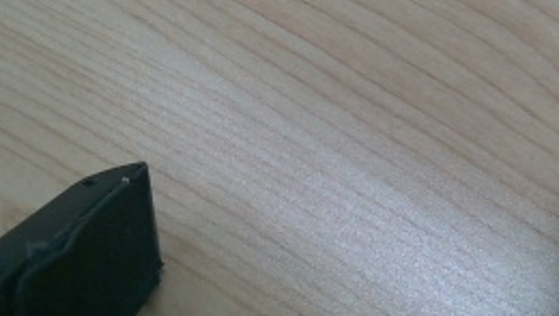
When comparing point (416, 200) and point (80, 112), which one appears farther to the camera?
point (80, 112)

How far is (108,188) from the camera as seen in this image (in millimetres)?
77

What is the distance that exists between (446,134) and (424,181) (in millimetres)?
13

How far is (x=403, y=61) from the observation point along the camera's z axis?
116 millimetres

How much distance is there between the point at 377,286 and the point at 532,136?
5.1 centimetres

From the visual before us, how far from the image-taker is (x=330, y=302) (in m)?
0.094

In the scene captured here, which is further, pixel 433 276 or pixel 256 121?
pixel 256 121

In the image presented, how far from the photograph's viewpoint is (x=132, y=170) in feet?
0.271

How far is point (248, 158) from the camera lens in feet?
0.361

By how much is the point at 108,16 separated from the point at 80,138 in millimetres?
38

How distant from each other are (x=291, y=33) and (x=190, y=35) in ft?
0.088

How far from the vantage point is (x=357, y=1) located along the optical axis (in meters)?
0.126

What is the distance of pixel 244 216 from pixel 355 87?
0.136 feet

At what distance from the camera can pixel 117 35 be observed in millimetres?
131

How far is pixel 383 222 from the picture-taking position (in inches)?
3.90

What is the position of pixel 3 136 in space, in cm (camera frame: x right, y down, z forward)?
(-6.5, -0.5, 12.1)

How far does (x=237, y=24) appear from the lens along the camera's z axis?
5.02 inches

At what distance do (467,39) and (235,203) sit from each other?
0.237 feet

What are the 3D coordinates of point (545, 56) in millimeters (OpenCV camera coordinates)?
(68, -26, 112)

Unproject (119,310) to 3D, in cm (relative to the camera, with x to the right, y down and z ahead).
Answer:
(-2.4, 2.4, 7.6)
